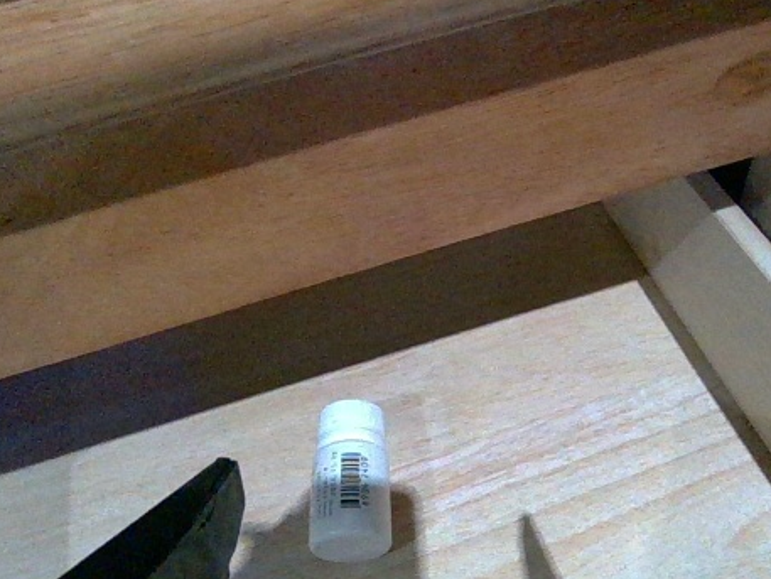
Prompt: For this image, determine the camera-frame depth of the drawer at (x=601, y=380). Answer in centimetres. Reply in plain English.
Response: The picture puts the drawer at (x=601, y=380) at a depth of 29.5 centimetres.

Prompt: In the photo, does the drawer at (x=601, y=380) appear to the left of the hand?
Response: nope

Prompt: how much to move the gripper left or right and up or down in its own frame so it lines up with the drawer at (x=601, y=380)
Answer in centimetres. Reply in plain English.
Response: The alignment correction needed for the drawer at (x=601, y=380) in the tool frame is 5.9 centimetres to the right and 9.1 centimetres down.

